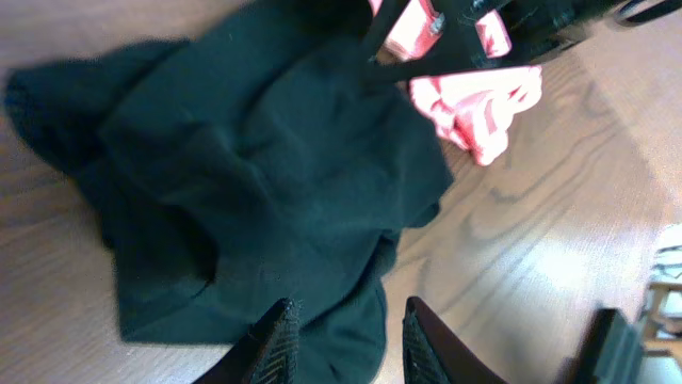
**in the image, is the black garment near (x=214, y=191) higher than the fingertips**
Yes.

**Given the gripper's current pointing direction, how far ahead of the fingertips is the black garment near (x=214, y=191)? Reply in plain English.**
It's 5.0 inches.

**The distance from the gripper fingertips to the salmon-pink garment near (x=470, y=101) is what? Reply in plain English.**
I estimate 12.9 inches.

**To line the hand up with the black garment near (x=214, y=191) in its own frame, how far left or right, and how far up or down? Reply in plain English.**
Go 3.2 inches left and 1.0 inches down.

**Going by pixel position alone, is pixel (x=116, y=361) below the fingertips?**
Yes.

